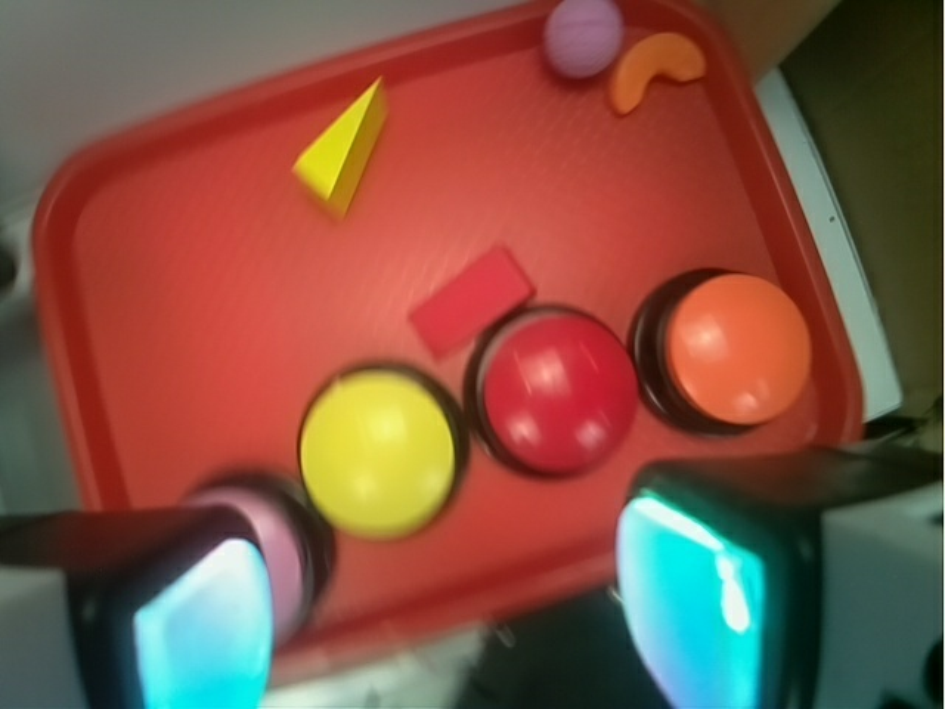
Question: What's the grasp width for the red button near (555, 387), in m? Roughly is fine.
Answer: 0.07 m

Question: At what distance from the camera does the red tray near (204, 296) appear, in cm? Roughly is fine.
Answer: 26 cm

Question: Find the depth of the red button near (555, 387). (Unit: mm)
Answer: 224 mm

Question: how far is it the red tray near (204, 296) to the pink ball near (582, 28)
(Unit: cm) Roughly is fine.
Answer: 24 cm

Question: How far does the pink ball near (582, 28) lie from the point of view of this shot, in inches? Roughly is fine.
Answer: 9 in

